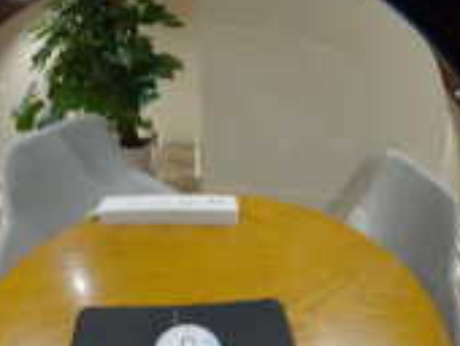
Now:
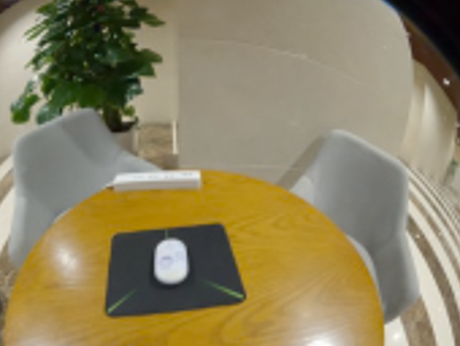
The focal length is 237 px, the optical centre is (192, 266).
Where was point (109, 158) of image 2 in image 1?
[115, 176]
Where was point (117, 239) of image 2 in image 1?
[85, 320]
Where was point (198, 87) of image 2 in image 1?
[229, 86]
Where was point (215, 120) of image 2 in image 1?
[249, 130]
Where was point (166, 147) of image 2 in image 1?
[188, 169]
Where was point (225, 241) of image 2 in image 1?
[288, 339]
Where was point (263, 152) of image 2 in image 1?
[307, 175]
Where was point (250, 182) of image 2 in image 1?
[311, 218]
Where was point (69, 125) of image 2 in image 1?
[68, 133]
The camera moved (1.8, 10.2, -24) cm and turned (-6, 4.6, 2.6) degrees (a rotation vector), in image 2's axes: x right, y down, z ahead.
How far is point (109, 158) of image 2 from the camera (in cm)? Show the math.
Same point in image 1: (115, 176)
Lens distortion: too large to triangulate
Depth ≈ 104.6 cm
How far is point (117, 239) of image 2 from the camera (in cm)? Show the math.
Same point in image 1: (85, 320)
Lens distortion: too large to triangulate
Depth ≈ 49.4 cm
